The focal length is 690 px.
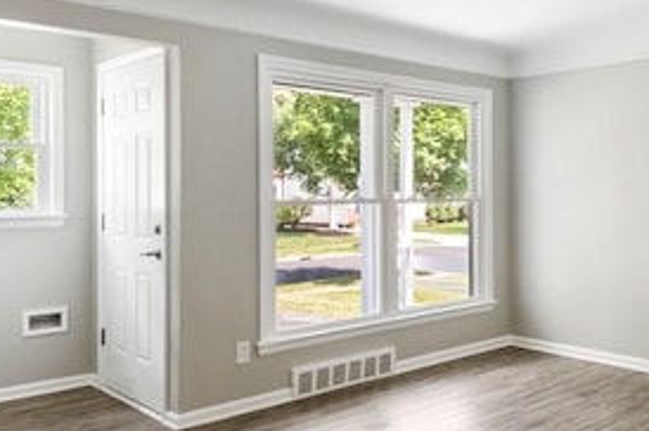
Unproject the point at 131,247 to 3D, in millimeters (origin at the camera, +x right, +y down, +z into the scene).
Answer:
(-1141, 186, 4711)

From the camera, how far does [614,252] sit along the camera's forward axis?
4.87 m

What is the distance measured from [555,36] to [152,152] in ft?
9.77

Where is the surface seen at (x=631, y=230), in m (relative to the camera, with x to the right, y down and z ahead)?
(2.24, 0.12, 4.72)

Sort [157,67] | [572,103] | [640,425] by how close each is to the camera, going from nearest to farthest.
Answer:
1. [640,425]
2. [157,67]
3. [572,103]

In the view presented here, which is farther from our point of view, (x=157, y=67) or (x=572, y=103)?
(x=572, y=103)

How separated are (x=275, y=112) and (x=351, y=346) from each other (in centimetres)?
166

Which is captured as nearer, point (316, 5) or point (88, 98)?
point (316, 5)

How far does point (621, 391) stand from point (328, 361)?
1.94 m

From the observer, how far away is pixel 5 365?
16.4 feet

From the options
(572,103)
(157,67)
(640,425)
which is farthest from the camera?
(572,103)

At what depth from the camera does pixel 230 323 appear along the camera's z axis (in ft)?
14.4

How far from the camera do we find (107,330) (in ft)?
16.7

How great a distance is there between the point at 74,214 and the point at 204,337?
1538 millimetres

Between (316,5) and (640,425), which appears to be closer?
(640,425)

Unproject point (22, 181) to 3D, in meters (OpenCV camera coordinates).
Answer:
(-1.91, -0.24, 5.12)

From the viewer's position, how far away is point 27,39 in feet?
16.4

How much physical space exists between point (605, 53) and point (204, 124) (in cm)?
289

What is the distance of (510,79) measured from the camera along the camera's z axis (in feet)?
18.7

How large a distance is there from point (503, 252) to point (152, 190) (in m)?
2.86

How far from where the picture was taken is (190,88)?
4.21m

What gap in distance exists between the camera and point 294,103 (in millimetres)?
4734

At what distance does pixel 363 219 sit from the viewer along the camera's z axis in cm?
509
